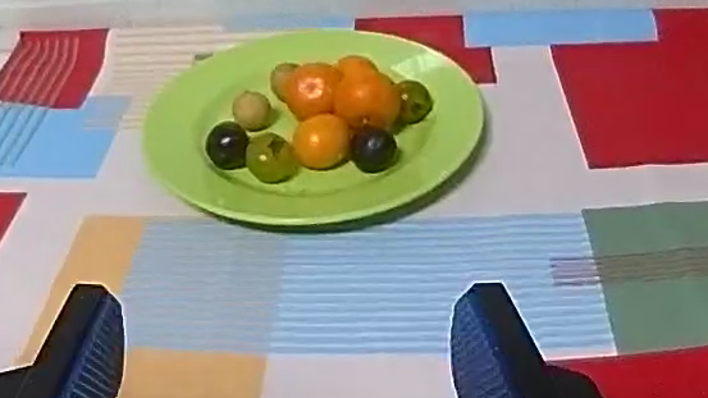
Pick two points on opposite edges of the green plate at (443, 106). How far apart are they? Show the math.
True size ≈ 21.6 cm
Edge pixels: (142, 136), (484, 122)
Size in the image = √((484 - 142)² + (136 - 122)²) = 342 px
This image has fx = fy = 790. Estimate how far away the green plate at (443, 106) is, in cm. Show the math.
Distance from the camera = focal length × true size / size in the image = 790 × 21.6 / 342 = 49.9 cm
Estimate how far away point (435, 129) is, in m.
0.488
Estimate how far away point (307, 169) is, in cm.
47.6
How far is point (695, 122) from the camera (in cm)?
48.2
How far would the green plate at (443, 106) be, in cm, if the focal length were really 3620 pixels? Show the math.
Distance from the camera = focal length × true size / size in the image = 3620 × 21.6 / 342 = 228.6 cm
